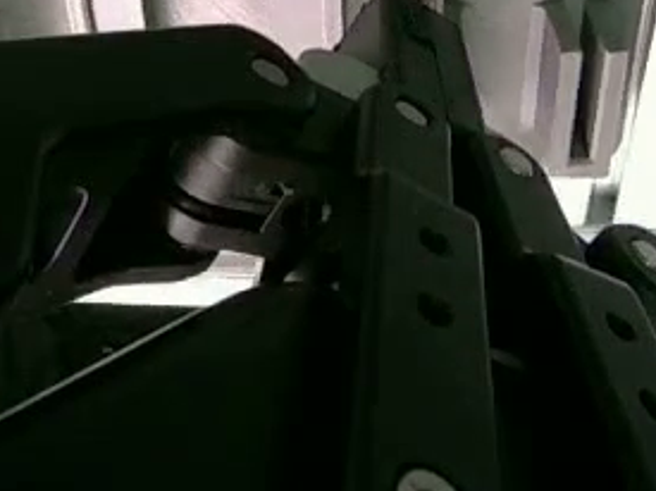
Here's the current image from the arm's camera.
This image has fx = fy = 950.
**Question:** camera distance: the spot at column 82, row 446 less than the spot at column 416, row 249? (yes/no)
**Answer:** Yes

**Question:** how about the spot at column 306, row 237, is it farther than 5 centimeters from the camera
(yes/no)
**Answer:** Yes

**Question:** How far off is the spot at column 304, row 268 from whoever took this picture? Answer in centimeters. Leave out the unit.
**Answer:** 11.1

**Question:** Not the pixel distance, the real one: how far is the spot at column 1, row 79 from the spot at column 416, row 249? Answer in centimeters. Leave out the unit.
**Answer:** 4.4

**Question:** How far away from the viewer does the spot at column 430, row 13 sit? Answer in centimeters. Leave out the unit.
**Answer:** 16.4

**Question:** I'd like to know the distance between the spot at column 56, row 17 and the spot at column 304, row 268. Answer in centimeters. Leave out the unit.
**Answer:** 15.1

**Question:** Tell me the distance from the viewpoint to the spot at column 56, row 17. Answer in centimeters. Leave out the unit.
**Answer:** 23.2

